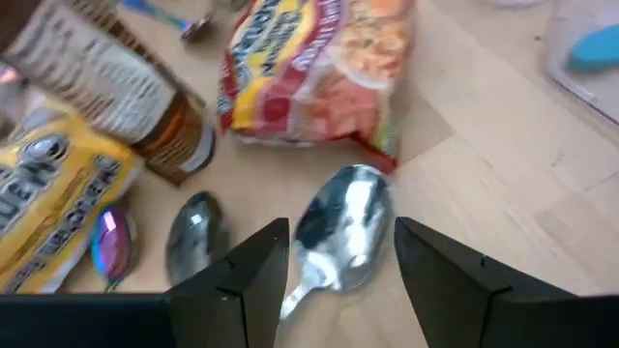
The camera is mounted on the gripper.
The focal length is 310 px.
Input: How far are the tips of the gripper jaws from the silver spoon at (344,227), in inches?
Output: I estimate 1.1 inches.
